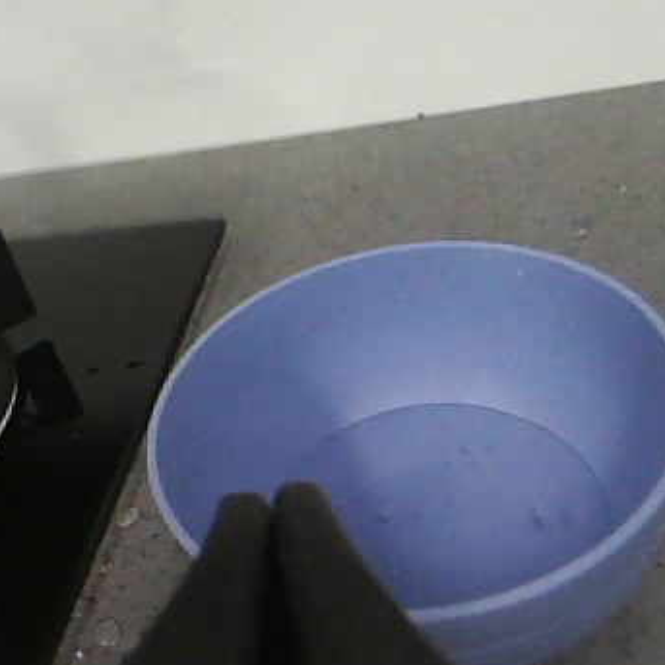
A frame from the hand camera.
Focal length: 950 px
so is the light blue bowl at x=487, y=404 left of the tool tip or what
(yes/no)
no
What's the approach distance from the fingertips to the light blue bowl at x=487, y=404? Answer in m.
Approx. 0.197 m.
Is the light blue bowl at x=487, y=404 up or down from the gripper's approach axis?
Down.
